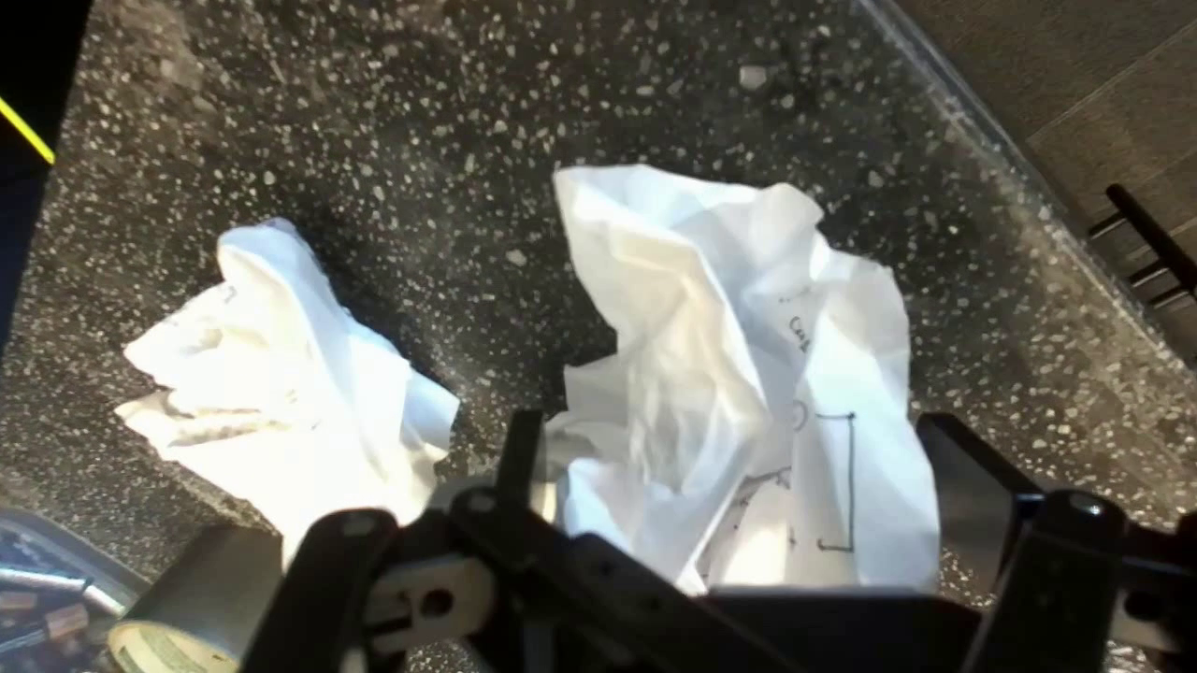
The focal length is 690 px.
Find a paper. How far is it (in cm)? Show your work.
Location: (296, 414)
Opposite edges: (216, 485), (366, 327)
Span in the image = √((366 − 216)² + (485 − 327)²) = 218 px
True span ≈ 6.2 cm
Distance from the camera = focal length × true span / span in the image = 690 × 6.2 / 218 = 19.6 cm
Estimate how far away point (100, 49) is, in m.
0.18
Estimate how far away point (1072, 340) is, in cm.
15.3
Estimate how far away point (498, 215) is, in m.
0.17
